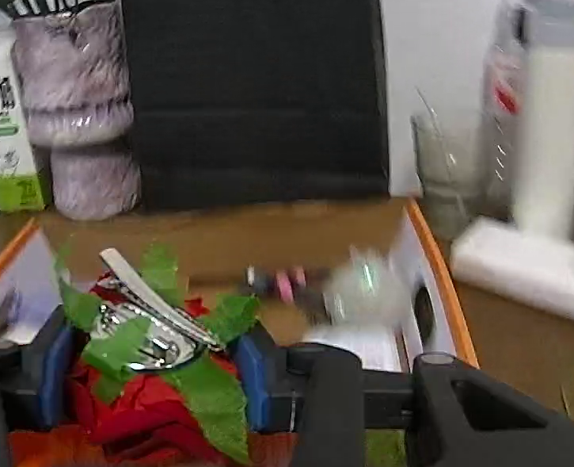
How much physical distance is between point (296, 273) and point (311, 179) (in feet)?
0.391

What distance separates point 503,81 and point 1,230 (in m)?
0.573

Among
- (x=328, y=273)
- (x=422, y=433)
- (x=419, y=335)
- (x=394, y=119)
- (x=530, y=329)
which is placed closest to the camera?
(x=422, y=433)

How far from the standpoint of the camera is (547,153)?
1.533 ft

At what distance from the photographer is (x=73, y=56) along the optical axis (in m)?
0.549

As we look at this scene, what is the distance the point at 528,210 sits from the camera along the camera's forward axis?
49.7cm

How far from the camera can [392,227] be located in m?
0.471

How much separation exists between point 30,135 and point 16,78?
0.071m

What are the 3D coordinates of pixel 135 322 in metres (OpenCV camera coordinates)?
(-0.031, 0.019, 0.121)

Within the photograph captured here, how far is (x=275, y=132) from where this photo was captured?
552 millimetres

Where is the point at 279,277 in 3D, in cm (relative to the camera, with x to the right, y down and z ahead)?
(-0.5, 3.5, 47.1)

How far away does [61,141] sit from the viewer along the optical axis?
583mm

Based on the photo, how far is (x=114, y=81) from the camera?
58.2 centimetres

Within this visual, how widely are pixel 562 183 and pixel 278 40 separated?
284 mm

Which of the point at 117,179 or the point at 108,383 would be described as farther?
the point at 117,179

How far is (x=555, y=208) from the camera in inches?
19.09

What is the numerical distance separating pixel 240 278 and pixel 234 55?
0.204 meters

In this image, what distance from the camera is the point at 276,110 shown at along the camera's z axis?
0.541 meters

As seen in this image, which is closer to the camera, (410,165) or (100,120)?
(100,120)

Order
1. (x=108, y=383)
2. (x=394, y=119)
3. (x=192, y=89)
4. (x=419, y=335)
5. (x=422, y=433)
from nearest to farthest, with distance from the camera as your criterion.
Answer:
(x=422, y=433)
(x=108, y=383)
(x=419, y=335)
(x=192, y=89)
(x=394, y=119)

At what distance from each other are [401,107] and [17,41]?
0.421 meters

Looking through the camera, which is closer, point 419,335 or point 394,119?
point 419,335

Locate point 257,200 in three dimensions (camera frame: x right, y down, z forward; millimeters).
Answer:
(-29, -33, 584)
